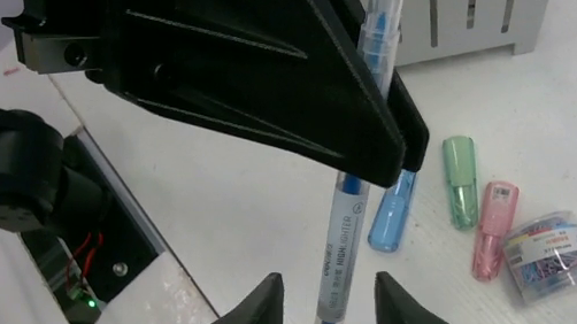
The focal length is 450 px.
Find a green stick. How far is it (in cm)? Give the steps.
Pixel: (460, 180)
Edges: (457, 135), (464, 229)
Span in pixels = sqrt((464 - 457)**2 + (229 - 135)**2) = 94 px
True span ~ 8.5 cm
Depth = focal length * true span / span in pixels = 450 * 8.5 / 94 = 40.7 cm
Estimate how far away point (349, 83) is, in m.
0.107
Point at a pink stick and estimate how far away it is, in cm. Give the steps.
Pixel: (493, 230)
Edges: (486, 280), (503, 182)
Span in pixels = sqrt((503 - 486)**2 + (280 - 182)**2) = 99 px
True span ~ 8.5 cm
Depth = focal length * true span / span in pixels = 450 * 8.5 / 99 = 38.6 cm
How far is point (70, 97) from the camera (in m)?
0.540
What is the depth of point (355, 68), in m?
0.108
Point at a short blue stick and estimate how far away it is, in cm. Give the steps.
Pixel: (391, 217)
Edges: (379, 205), (407, 215)
Span in pixels = sqrt((407 - 379)**2 + (215 - 205)**2) = 30 px
True span ~ 2.6 cm
Depth = focal length * true span / span in pixels = 450 * 2.6 / 30 = 39.0 cm
